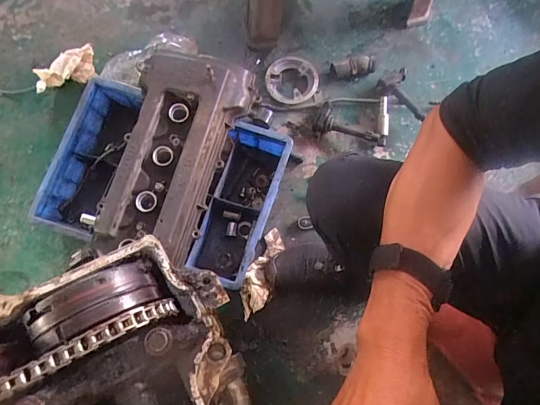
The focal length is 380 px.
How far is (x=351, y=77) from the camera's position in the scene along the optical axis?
888mm

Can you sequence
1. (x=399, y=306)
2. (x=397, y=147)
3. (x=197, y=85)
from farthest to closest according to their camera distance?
(x=397, y=147) → (x=197, y=85) → (x=399, y=306)

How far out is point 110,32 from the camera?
2.869ft

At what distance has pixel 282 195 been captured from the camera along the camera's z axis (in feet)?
2.669

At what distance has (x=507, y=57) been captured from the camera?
92.7 cm

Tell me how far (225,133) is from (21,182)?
0.467 metres

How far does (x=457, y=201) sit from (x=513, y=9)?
90.8 centimetres

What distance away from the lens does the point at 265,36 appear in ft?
3.203

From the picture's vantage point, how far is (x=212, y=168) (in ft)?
2.316

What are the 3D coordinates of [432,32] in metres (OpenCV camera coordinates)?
(0.400, -0.417, 0.929)

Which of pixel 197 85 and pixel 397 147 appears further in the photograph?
pixel 397 147

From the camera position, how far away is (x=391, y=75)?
0.893 metres

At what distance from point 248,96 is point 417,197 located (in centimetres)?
48.7

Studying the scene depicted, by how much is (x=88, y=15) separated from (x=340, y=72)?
599mm

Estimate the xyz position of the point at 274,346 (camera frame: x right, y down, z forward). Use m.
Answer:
(0.009, 0.285, 0.750)

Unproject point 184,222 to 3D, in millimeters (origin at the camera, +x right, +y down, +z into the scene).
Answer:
(-149, 34, 661)

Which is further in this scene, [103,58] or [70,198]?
[103,58]

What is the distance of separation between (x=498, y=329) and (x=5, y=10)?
1.176m

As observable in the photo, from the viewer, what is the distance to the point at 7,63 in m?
0.872

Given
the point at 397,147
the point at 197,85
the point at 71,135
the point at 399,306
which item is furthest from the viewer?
the point at 397,147

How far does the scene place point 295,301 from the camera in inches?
30.16

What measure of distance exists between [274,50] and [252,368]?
74.8cm

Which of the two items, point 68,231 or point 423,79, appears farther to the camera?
point 423,79
